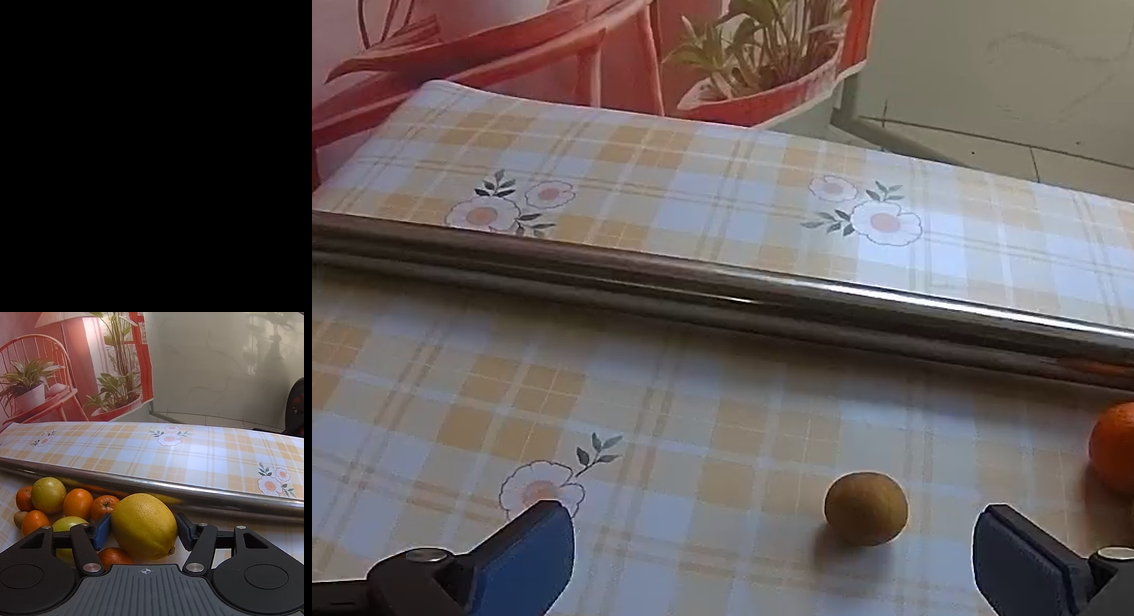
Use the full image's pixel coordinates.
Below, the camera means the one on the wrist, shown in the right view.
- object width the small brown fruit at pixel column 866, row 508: 3.0 cm.
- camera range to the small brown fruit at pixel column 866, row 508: 25.9 cm.
